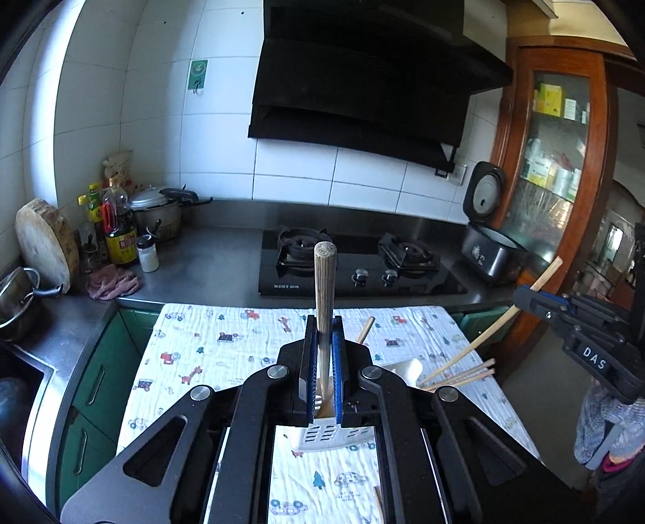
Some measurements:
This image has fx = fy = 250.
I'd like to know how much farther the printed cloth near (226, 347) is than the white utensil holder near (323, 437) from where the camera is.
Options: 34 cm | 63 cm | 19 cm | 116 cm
19 cm
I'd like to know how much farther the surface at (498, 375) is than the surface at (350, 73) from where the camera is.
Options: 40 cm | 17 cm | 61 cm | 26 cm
26 cm
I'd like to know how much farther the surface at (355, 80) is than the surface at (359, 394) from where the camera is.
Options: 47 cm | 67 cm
67 cm
